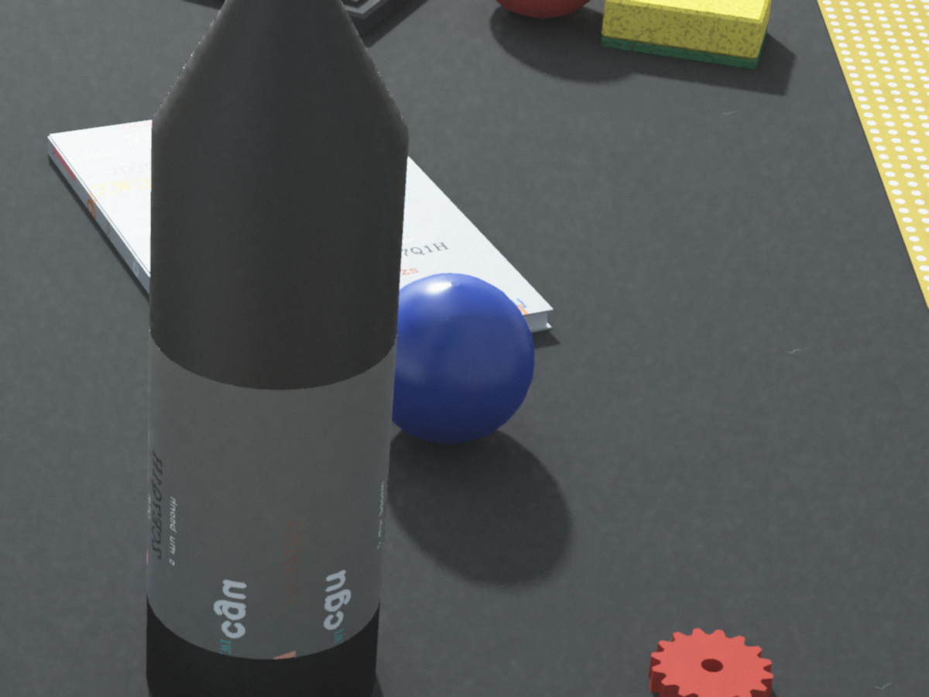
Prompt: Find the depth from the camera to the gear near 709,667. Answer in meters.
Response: 1.07

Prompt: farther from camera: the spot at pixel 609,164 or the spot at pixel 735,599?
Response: spot at pixel 609,164

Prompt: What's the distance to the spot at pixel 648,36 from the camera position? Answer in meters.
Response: 1.57

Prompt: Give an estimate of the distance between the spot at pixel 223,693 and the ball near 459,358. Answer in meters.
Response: 0.21

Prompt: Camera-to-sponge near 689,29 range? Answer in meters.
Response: 1.56

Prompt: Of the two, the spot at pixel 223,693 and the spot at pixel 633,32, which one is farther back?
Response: spot at pixel 633,32

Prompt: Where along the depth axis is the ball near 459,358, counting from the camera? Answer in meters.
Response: 1.16

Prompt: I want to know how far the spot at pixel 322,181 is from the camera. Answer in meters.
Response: 0.90

